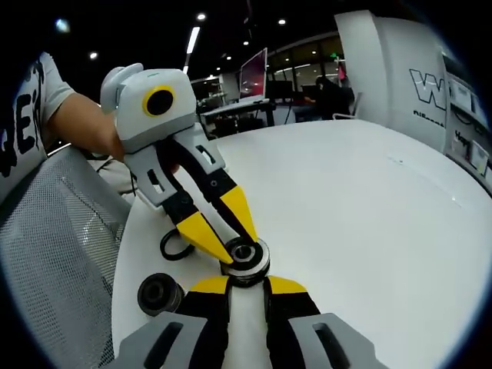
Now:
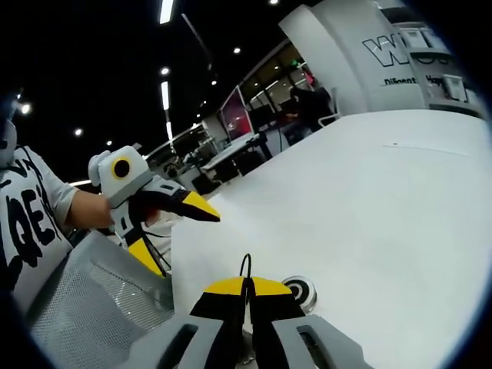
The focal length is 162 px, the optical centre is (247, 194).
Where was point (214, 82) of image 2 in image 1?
[246, 43]
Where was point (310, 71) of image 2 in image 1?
[346, 70]
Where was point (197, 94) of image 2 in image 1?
[223, 47]
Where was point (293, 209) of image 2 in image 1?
[279, 176]
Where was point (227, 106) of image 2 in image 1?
[248, 66]
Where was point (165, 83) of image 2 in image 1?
[197, 28]
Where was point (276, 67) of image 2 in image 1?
[314, 52]
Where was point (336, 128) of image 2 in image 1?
[350, 126]
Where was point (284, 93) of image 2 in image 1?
[311, 78]
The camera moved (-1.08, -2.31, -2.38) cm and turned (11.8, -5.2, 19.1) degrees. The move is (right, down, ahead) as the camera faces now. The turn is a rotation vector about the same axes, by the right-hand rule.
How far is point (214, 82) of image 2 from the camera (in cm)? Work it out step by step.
In image 1: (246, 43)
Lens distortion: too large to triangulate
Estimated depth: about 318.0 cm
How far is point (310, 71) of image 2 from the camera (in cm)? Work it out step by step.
In image 1: (346, 70)
Lens distortion: too large to triangulate
Estimated depth: about 171.0 cm
